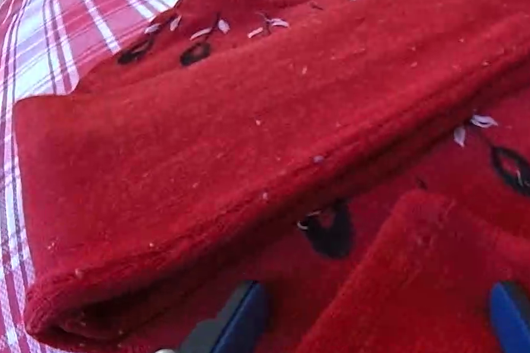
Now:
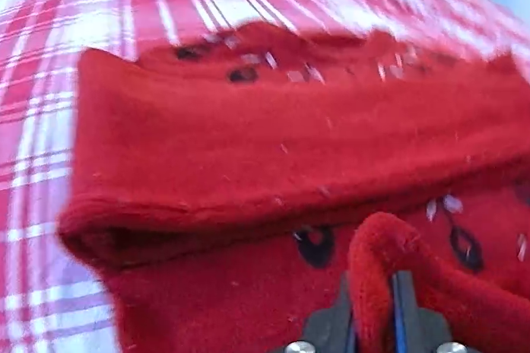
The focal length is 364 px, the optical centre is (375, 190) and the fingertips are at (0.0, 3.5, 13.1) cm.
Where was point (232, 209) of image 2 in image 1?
[212, 226]
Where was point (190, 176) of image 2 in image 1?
[155, 202]
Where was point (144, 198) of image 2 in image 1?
[108, 254]
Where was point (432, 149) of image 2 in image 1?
[437, 64]
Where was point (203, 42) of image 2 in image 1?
[145, 36]
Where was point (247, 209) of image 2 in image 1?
[230, 220]
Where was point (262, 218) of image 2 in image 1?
[251, 223]
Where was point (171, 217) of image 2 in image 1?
[145, 265]
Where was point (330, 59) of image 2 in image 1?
[289, 1]
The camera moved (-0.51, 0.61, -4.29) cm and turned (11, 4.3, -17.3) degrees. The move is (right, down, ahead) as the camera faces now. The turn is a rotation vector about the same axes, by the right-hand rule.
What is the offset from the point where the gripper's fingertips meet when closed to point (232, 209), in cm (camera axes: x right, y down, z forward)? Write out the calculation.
Same point in image 1: (212, 226)
Lens distortion: large, but it mostly cancels out here
Without the rotation = (212, 226) rotated by (-11, -4.3, 17.3) degrees = (159, 242)
Disparity in x = 159 - 232 = -73 px
Pixels from centre = 159 - 375 = -216 px
Depth = (focal length * move right - pixels from centre * move ahead) / disparity = (364 * (-0.51) - (-216) * (-4.29)) / (-73) = (-185.64 - 926.64) / (-73) = -1112.28 / (-73) = 15.2 cm
Right of the camera ~ -6.3 cm
Down from the camera ~ 0.9 cm
From the fingertips = (right, down, depth) - fingertips = (-6.3, 0.9, 15.2) - (0.0, 3.5, 13.1) = (-6.3, -2.6, 2.1) cm
Between the fingers? no
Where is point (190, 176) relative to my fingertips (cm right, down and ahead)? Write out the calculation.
Same point in image 1: (155, 202)
Lens distortion: too large to triangulate
Depth by eye ~ 15.0 cm
Right of the camera ~ -8.4 cm
Down from the camera ~ -0.6 cm
From the fingertips = (right, down, depth) - fingertips = (-8.4, -0.6, 15.0) - (0.0, 3.5, 13.1) = (-8.4, -4.1, 1.9) cm
Between the fingers? no
